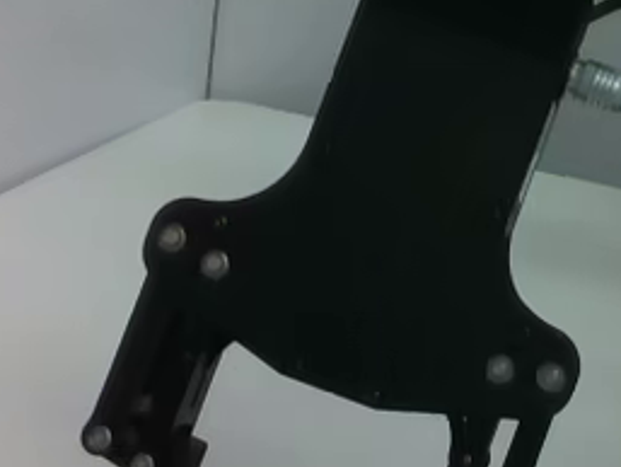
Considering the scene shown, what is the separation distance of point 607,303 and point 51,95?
290 mm

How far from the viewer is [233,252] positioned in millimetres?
242

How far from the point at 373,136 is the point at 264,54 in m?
0.664

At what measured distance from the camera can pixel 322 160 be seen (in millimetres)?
239

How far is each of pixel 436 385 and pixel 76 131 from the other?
0.558m

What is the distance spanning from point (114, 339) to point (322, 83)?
1.131 ft

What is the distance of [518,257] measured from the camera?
71.6cm

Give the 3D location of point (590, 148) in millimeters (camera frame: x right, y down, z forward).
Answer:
(183, -56, 951)

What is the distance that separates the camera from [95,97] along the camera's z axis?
0.783 m

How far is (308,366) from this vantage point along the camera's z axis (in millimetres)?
242

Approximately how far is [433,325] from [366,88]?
0.131 feet

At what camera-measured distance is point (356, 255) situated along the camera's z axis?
0.239 metres

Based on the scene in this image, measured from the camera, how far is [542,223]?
0.762 metres

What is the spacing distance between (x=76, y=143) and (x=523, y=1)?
56.4cm

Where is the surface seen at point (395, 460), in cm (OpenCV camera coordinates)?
(3.0, 8.1, 52.4)

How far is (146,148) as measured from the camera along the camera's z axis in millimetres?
805

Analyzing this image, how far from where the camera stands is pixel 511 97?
236 mm

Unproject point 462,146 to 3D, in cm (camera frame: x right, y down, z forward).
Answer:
(2.4, -1.4, 23.6)
